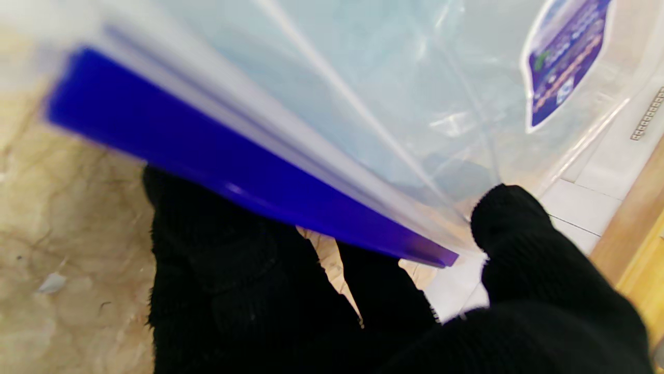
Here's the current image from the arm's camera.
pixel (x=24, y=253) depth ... 3 in
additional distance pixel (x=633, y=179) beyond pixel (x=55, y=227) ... 9 in
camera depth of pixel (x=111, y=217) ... 4 in
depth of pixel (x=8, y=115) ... 3 in
